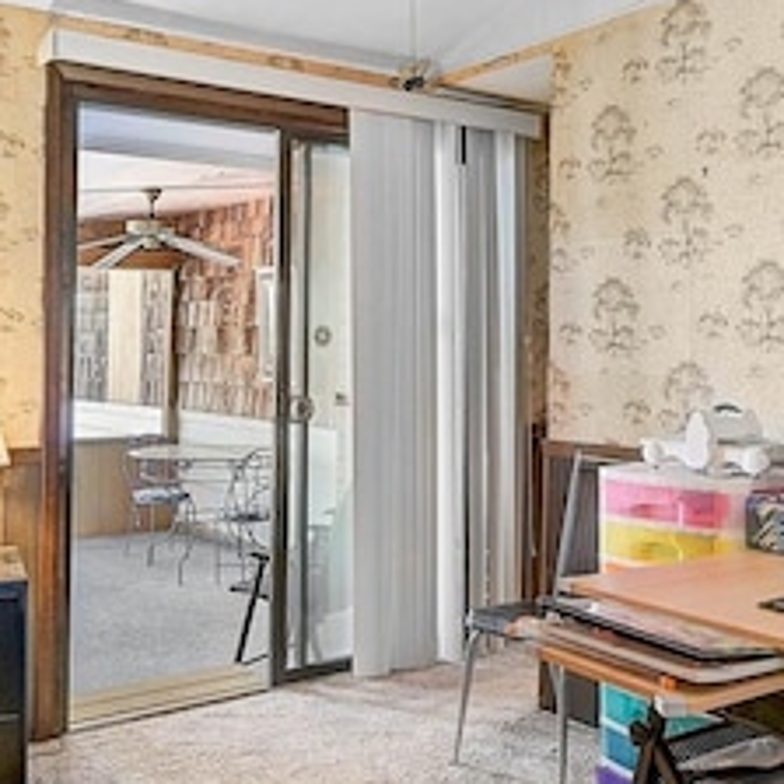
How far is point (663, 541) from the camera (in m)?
2.770
